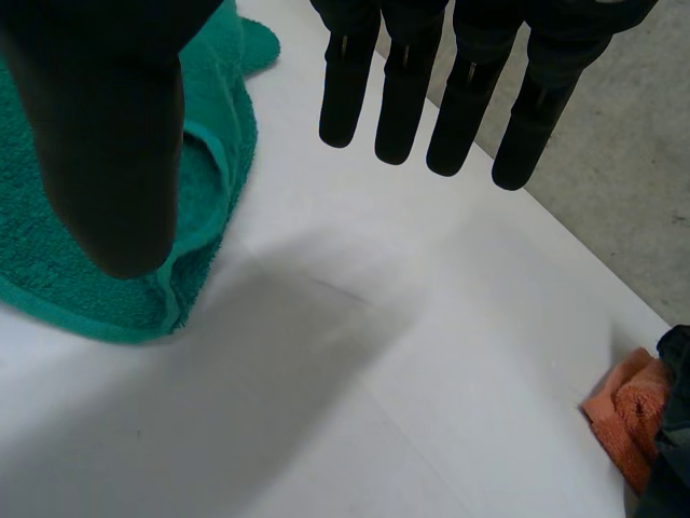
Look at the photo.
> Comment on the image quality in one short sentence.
The image is slightly soft, with a broad shadow across the white surface.
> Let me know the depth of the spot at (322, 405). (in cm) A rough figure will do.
21
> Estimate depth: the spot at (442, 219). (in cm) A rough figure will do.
40
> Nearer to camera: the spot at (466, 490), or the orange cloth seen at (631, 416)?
spot at (466, 490)
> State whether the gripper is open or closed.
Open
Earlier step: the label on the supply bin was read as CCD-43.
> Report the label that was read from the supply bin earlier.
CCD-43
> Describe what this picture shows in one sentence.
Black robotic fingers hover over a white surface with a green cloth on the left and an orange cloth at the lower right, beside a grey floor.
